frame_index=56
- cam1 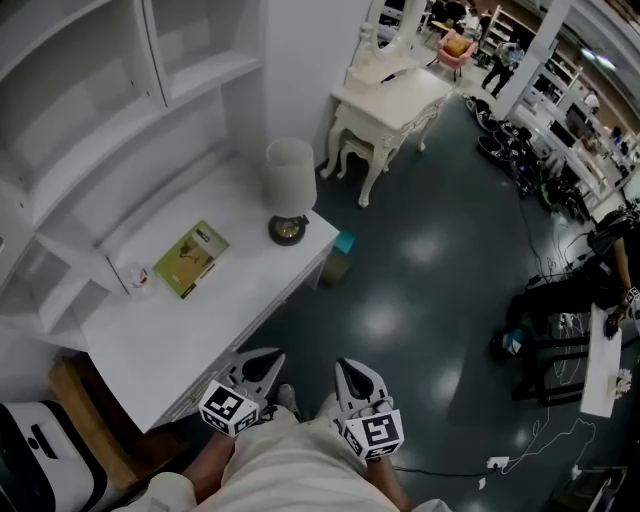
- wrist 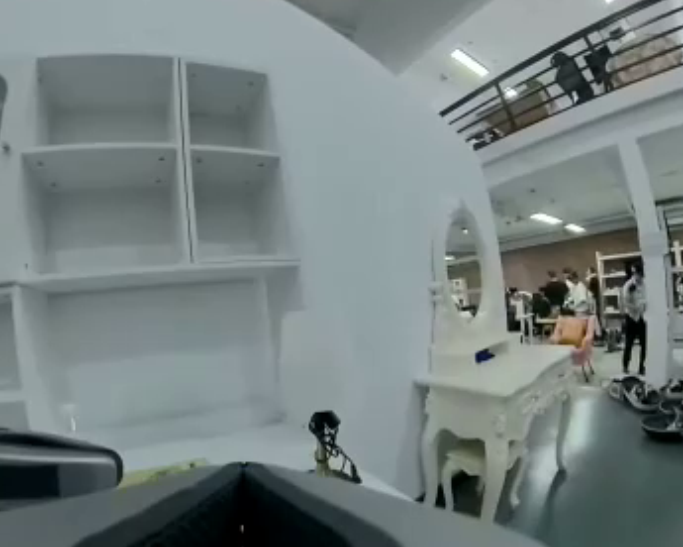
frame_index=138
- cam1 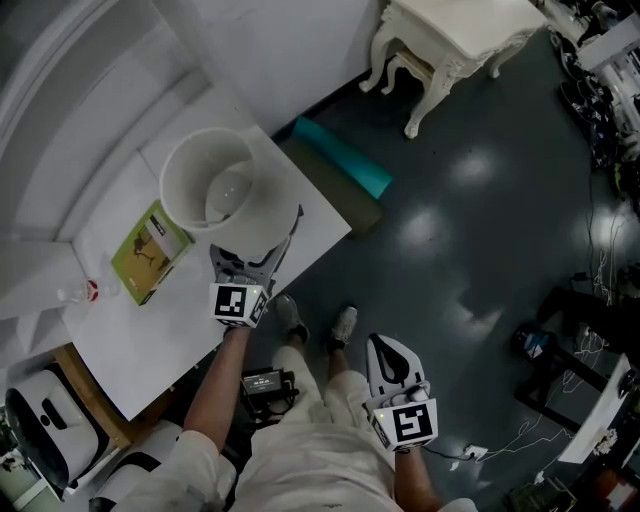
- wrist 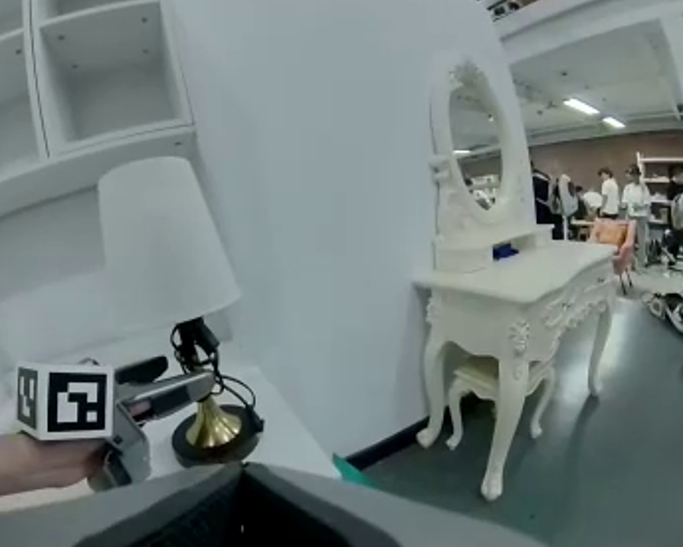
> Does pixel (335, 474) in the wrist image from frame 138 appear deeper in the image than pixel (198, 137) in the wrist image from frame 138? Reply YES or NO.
NO
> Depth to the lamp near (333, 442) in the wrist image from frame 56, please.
Approx. 55.7 centimeters
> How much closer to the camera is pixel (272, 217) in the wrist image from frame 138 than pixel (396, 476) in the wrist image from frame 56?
44.2 centimeters
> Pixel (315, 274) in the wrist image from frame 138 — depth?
Approx. 96.9 centimeters
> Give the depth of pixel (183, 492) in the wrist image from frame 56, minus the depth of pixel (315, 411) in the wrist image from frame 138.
-96.0 centimeters
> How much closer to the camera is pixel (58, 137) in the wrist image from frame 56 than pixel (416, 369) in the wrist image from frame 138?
63.4 centimeters
